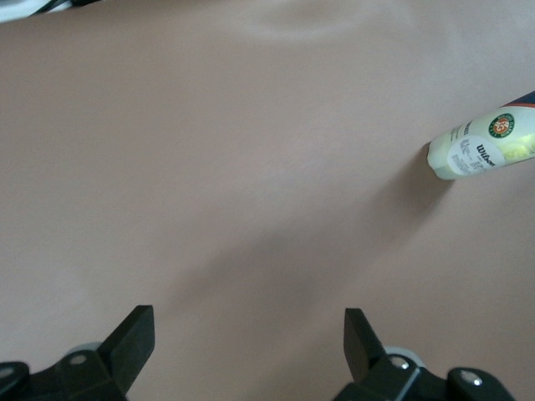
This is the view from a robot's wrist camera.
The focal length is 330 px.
1. Where in the image do you see a can, and how far from the camera (in m)?
column 481, row 149, 0.406 m
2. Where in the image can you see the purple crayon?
No purple crayon in view, so I can't say.
